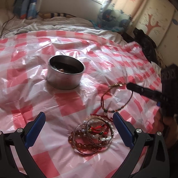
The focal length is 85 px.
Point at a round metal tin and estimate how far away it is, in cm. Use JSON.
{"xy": [65, 74], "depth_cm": 17.7}
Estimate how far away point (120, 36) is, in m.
0.809
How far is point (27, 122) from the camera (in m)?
0.131
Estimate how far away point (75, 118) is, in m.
0.171
